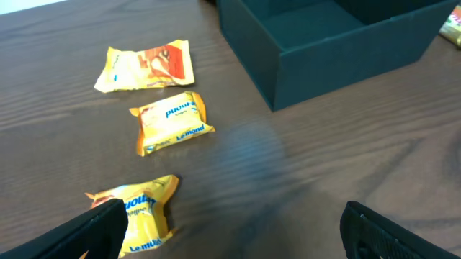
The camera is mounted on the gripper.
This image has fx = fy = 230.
Q: What translation vector, in millimeters, points from the camera to the yellow packet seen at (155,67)? Axes: x right, y down, z forward.
A: (-92, -75, 280)
